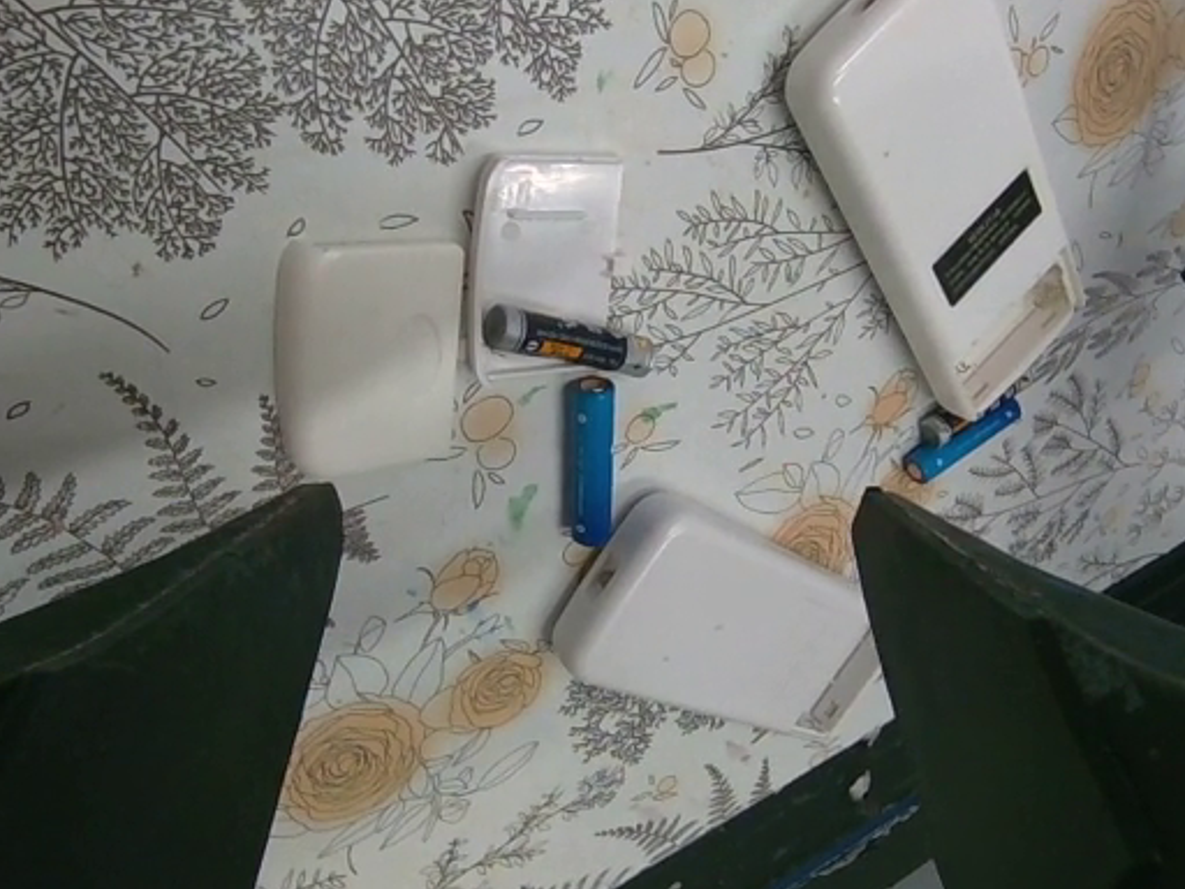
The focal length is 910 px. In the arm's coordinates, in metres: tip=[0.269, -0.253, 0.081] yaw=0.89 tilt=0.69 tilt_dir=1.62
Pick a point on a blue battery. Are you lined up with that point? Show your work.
Blue battery: at (591, 457)
Going straight down, the gripper lands at: (457, 383)
Offset right in the image ≈ 0.030 m
Offset up in the image ≈ -0.024 m
Image right, in the arm's axes = (cos(yaw), sin(yaw)) = (cos(0.89), sin(0.89)) = (0.629, 0.777)
Image up, in the arm's axes = (-sin(yaw), cos(yaw)) = (-0.777, 0.629)
Move = offset right * image right + offset up * image up = 0.030 * (0.629, 0.777) + (-0.024) * (-0.777, 0.629) = (0.038, 0.008) m
Goal = tip + move = (0.269, -0.253) + (0.038, 0.008) = (0.307, -0.245) m
Length of the move = sqrt(0.038^2 + 0.008^2) = 0.039 m
Lined up (within 0.02 m)? 0.039 >= 0.02, so no
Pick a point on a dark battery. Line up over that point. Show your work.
Dark battery: at (561, 334)
Going straight down, the gripper lands at: (457, 383)
Offset right in the image ≈ 0.020 m
Offset up in the image ≈ 0.010 m
Image right, in the arm's axes = (cos(yaw), sin(yaw)) = (cos(0.89), sin(0.89)) = (0.629, 0.777)
Image up, in the arm's axes = (-sin(yaw), cos(yaw)) = (-0.777, 0.629)
Move = offset right * image right + offset up * image up = 0.020 * (0.629, 0.777) + 0.010 * (-0.777, 0.629) = (0.005, 0.022) m
Goal = tip + move = (0.269, -0.253) + (0.005, 0.022) = (0.274, -0.231) m
Length of the move = sqrt(0.005^2 + 0.022^2) = 0.023 m
Lined up before the move (within 0.02 m)? 0.023 >= 0.02, so no
